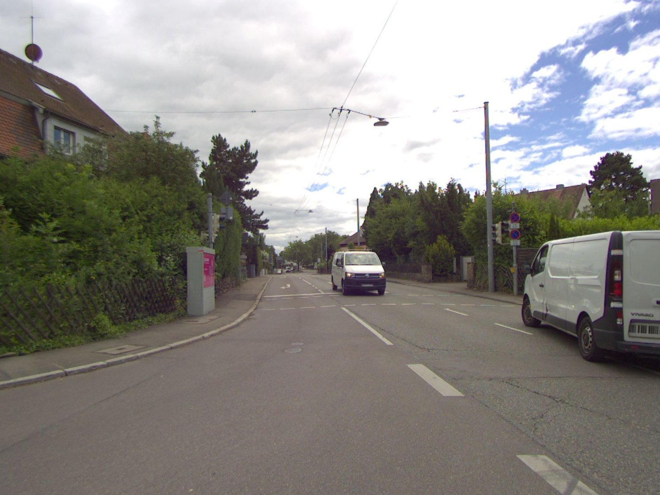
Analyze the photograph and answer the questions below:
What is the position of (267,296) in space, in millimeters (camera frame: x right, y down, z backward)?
(-2851, 2122, -19435)

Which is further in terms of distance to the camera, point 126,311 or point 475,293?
point 475,293

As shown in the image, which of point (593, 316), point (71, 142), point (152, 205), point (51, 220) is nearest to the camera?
point (593, 316)

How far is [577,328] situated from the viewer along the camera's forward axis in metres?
6.94

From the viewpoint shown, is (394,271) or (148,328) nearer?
(148,328)

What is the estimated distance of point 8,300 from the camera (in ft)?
22.5

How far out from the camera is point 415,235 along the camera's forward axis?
3524 centimetres

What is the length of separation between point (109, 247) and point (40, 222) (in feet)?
8.45

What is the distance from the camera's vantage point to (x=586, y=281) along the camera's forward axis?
6721 millimetres

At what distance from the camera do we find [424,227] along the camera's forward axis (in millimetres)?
33974

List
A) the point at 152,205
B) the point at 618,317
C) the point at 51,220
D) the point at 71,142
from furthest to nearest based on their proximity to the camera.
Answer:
the point at 71,142 → the point at 152,205 → the point at 51,220 → the point at 618,317

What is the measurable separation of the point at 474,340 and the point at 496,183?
14628mm

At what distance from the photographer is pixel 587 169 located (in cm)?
7045

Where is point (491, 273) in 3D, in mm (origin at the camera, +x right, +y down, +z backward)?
(7412, 1145, -20042)

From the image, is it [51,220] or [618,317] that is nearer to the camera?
[618,317]

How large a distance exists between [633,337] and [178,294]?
1027 cm

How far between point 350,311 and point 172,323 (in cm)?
511

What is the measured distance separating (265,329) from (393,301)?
6295 mm

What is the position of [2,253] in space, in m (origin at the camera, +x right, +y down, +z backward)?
(-6.03, 0.11, -7.71)

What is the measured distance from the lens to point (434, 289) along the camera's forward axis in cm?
2173

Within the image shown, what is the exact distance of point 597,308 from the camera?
20.5 ft

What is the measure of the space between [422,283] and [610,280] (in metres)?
20.4

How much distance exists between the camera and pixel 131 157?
48.0 ft
